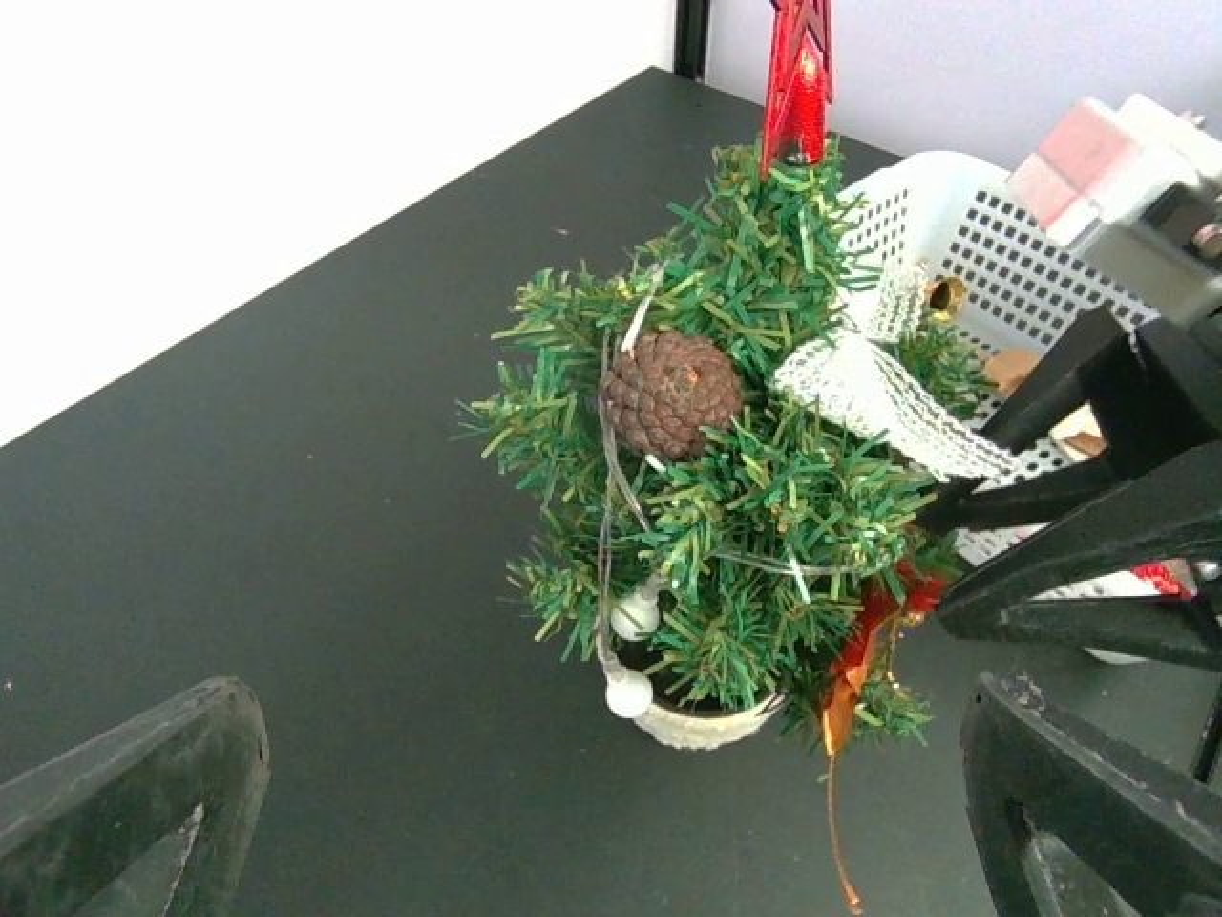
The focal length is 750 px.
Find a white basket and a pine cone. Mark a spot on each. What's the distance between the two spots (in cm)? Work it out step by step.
White basket: at (944, 209), depth ~ 56.9 cm
Pine cone: at (676, 386), depth ~ 20.4 cm
Offset across the image ~ 29.3 cm
Depth offset = 56.9 - 20.4 = 36.5 cm
Total distance = sqrt(offset across the image**2 + depth offset**2) = sqrt(29.3**2 + 36.5**2) = 46.8 cm
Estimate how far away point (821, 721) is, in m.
0.23
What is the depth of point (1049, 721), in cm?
8.1
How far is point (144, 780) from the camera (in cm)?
7.5
